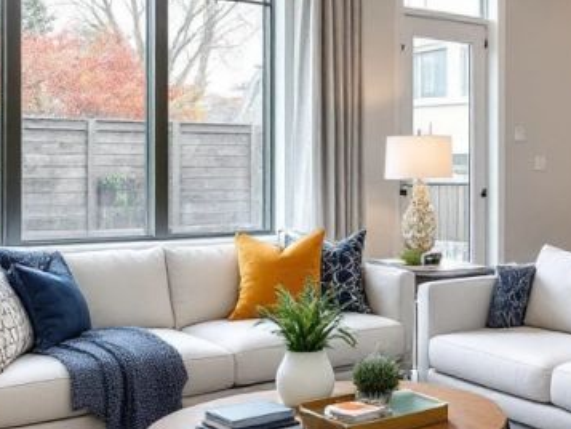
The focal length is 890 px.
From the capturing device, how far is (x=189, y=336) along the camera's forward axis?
12.9ft

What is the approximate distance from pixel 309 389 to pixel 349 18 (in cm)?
320

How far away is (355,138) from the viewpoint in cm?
544

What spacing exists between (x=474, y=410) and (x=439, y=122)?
365cm

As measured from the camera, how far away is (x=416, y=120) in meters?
6.06

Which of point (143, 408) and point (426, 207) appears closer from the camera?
point (143, 408)

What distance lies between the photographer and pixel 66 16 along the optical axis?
188 inches

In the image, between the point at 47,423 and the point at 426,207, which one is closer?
the point at 47,423

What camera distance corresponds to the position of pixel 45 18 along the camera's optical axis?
15.4ft

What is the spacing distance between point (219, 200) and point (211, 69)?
77cm

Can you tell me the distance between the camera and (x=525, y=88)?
21.5 feet

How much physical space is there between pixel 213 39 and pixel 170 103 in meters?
0.48

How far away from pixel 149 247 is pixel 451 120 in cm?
274

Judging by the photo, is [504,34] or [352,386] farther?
[504,34]

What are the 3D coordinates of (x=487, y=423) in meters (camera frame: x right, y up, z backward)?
(0.61, -0.62, -2.67)

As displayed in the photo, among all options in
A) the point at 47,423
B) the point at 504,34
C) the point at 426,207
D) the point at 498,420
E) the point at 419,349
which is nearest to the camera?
the point at 498,420

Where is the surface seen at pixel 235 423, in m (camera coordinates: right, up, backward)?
(-0.13, -0.56, -2.44)

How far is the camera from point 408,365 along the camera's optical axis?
4305mm

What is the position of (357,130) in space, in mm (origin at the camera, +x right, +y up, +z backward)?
(449, 519, -5453)

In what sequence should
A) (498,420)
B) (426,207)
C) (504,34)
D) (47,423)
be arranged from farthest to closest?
(504,34) → (426,207) → (47,423) → (498,420)

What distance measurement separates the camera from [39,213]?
15.4 feet

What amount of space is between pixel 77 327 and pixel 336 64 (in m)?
2.41

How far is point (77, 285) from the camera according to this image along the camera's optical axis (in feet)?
12.9
